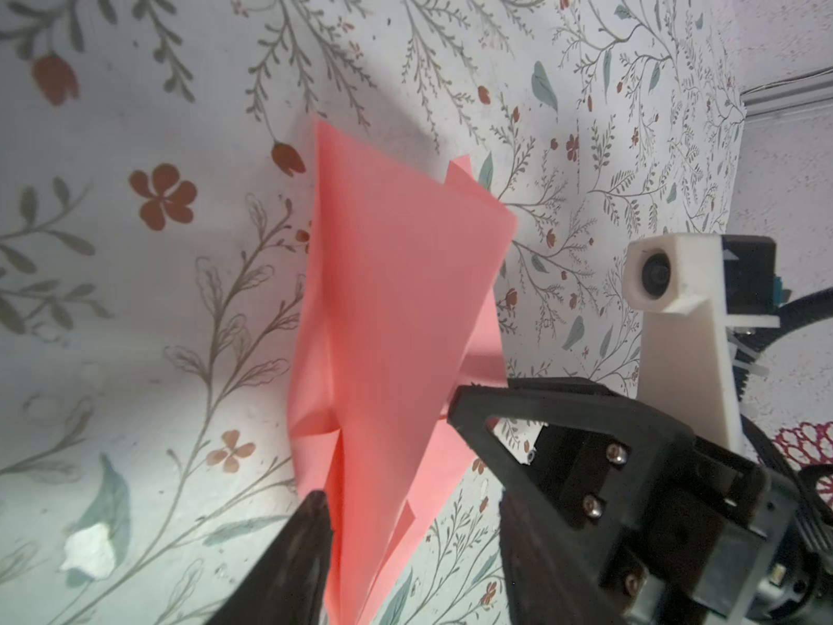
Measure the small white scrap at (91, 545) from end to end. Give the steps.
Actual size ~ 1.4 cm
Edge pixels: (86, 575), (95, 523)
Size in pixels = sqrt((95 - 86)**2 + (575 - 523)**2) = 53 px
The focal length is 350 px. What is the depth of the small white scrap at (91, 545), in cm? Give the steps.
Distance from the camera = focal length * actual size / size in pixels = 350 * 1.4 / 53 = 9.2 cm
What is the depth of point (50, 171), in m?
0.086
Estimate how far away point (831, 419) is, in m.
0.501
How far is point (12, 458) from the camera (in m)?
0.088
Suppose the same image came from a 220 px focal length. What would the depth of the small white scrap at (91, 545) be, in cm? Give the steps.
Distance from the camera = focal length * actual size / size in pixels = 220 * 1.4 / 53 = 5.8 cm
